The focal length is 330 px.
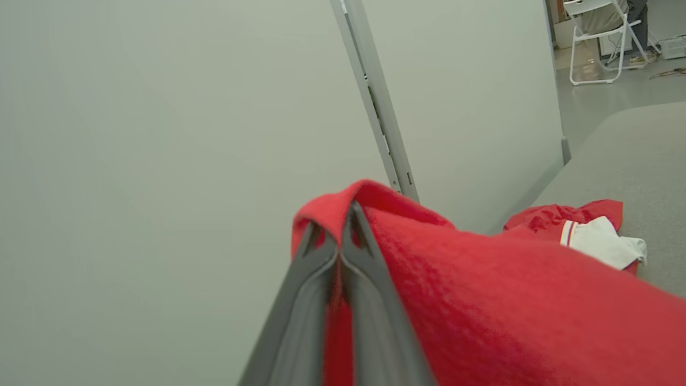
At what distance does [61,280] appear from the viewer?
1.365 feet

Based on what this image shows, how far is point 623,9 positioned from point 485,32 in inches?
106.15

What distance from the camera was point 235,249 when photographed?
1.888 ft

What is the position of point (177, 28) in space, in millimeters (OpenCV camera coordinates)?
(-254, -255, 478)

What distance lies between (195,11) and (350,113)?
1.172 feet

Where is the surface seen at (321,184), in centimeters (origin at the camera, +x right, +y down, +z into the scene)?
(-4.6, -1.9, 68.4)

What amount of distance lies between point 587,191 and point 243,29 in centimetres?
81.1

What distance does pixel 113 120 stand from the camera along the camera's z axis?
0.437 metres

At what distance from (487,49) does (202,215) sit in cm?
96.4

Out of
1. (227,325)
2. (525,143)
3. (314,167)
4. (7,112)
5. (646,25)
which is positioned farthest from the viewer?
(646,25)

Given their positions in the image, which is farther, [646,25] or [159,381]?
[646,25]

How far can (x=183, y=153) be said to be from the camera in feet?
1.653

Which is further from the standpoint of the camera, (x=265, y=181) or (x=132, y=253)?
(x=265, y=181)

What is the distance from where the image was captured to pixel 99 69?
0.420 m

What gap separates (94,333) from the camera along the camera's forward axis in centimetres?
44.7

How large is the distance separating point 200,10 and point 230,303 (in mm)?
499

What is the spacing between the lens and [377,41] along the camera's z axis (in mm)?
744

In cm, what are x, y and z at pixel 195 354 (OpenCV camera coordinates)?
(-25.4, 27.9, 54.3)

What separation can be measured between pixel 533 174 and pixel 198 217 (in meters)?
1.220

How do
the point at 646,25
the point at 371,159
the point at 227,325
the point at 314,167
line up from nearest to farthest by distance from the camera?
1. the point at 227,325
2. the point at 314,167
3. the point at 371,159
4. the point at 646,25

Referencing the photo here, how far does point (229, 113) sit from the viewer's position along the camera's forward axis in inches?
21.53

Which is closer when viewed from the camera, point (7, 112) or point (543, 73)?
point (7, 112)

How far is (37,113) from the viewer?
0.382 m
